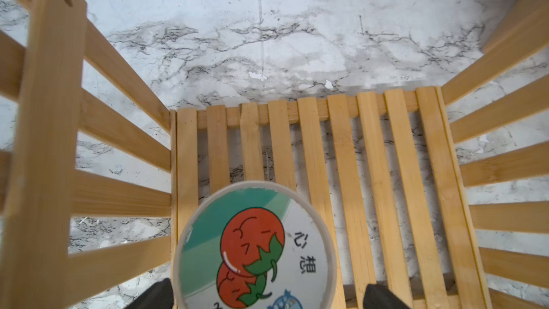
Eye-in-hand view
Measured from the fingertips in the gripper frame, the small cup lies 1 cm left, 0 cm up and 1 cm forward.
